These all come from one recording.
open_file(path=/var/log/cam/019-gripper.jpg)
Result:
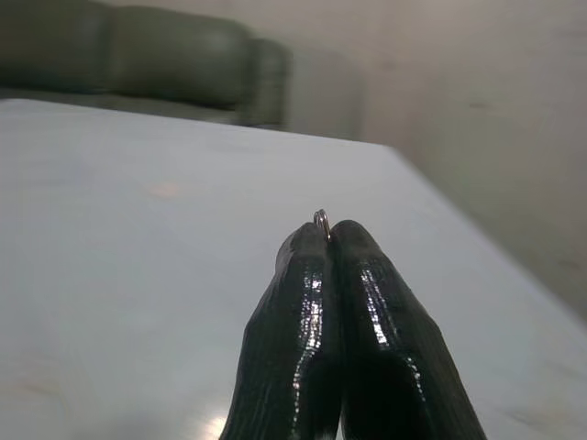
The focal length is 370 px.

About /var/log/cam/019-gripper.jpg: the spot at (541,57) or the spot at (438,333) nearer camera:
the spot at (438,333)
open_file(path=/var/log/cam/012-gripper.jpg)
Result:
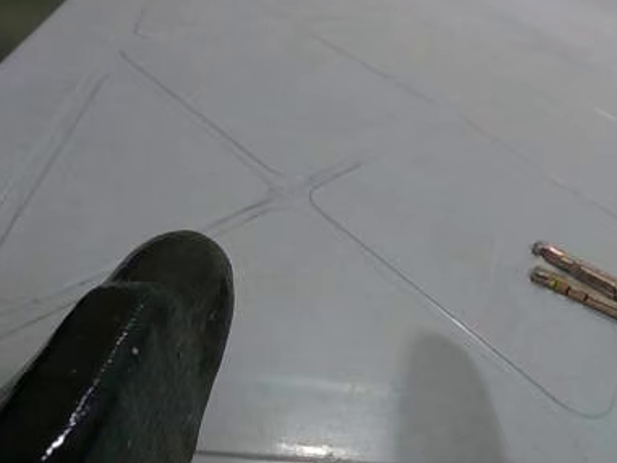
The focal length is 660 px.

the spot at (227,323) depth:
101 mm
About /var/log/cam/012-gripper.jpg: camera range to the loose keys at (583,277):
198 mm
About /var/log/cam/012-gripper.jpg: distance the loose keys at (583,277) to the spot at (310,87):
139 mm
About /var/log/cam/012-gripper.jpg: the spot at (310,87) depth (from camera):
279 mm
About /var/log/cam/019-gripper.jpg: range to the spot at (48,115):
861 mm
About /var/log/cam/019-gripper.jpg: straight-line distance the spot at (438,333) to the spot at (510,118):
882 mm
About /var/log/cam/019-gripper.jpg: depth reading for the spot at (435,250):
357 mm
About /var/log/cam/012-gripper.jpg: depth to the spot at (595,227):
231 mm
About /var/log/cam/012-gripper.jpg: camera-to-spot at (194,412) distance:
89 mm
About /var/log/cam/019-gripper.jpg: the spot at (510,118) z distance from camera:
795 mm
